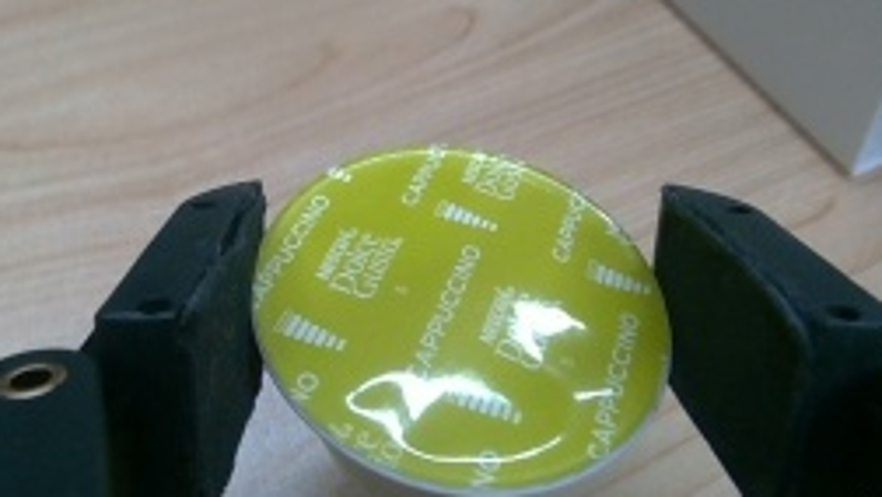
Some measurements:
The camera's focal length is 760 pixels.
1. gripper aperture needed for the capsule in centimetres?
4.8 cm.
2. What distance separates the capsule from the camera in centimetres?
8.7 cm.
